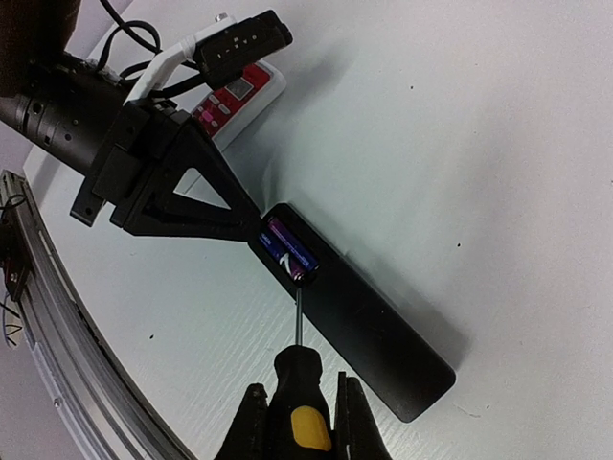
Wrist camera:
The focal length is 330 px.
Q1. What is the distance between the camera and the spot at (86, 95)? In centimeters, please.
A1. Close to 13.9 centimeters.

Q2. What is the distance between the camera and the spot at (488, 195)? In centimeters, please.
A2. Close to 17.0 centimeters.

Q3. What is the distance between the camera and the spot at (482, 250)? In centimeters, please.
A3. Close to 16.4 centimeters.

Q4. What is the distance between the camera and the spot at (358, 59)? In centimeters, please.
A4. Close to 22.8 centimeters.

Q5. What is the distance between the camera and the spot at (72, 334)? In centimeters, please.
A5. Close to 26.9 centimeters.

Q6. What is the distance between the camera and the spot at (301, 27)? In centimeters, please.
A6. Close to 26.2 centimeters.

